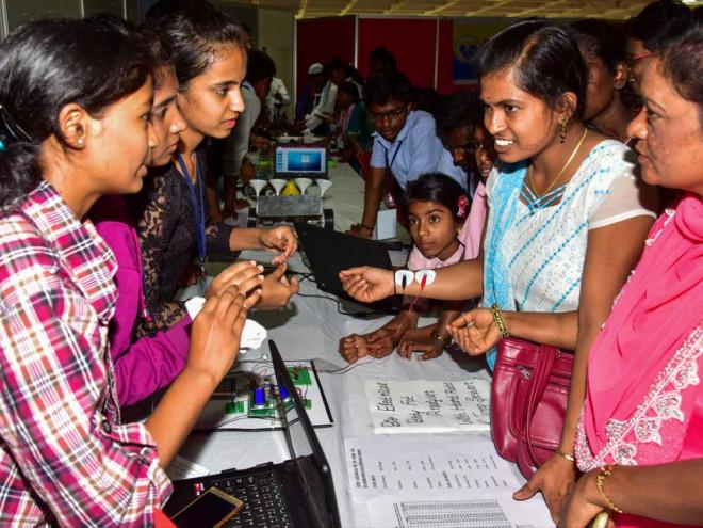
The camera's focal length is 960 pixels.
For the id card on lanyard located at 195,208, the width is 0.02 metres.
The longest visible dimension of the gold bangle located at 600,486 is 0.06 metres.
